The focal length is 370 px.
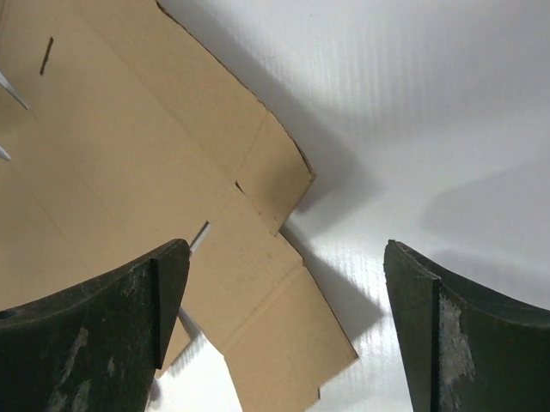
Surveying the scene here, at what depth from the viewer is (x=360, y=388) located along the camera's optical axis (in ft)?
0.599

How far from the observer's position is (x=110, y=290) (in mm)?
96

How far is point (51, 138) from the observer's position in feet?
0.905

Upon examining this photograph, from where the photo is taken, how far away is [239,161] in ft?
0.660

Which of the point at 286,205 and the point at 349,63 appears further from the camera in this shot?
the point at 286,205

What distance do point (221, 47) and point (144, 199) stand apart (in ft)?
0.339

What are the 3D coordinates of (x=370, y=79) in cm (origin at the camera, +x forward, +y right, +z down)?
(16.3, 4.3, -5.7)

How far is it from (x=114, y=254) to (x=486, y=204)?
226 mm

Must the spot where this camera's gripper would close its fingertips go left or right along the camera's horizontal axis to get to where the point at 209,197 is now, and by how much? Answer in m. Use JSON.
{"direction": "left", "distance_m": 0.041}

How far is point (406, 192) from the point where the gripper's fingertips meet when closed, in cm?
6.0

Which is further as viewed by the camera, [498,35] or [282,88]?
[282,88]

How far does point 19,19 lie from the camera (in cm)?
27.9

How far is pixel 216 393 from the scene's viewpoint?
22.9 cm

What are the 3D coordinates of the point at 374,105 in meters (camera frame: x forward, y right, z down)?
(0.164, 0.045, -0.045)

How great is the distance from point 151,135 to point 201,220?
61 mm

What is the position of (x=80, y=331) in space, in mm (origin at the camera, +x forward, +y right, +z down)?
(80, -40, 26)

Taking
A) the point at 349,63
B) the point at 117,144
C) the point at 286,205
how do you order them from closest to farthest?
1. the point at 349,63
2. the point at 286,205
3. the point at 117,144

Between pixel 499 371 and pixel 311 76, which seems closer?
pixel 499 371

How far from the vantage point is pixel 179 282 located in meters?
0.143

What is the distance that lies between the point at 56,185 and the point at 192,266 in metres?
0.132

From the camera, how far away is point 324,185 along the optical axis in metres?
0.179

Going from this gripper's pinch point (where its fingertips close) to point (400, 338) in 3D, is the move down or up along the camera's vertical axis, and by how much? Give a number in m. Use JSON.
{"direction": "down", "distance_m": 0.027}

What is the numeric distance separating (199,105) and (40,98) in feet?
0.475

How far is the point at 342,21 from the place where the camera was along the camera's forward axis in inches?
6.56

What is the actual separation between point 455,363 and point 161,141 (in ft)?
0.641

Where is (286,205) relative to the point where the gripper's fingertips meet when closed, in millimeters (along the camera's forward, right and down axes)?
(41, 2, -18)

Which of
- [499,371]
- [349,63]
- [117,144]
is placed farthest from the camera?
[117,144]
